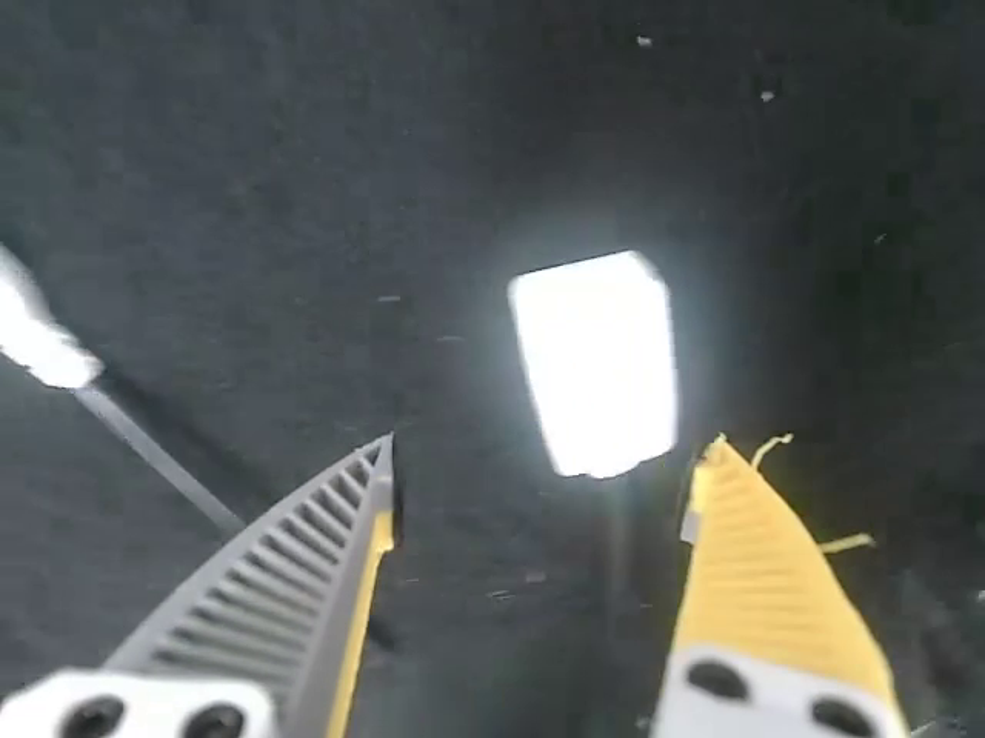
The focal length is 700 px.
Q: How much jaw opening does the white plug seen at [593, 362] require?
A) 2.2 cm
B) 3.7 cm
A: B)
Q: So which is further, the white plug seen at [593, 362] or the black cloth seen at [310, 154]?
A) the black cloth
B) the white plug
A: B)
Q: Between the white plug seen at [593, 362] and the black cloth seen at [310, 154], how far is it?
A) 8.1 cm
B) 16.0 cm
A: A)
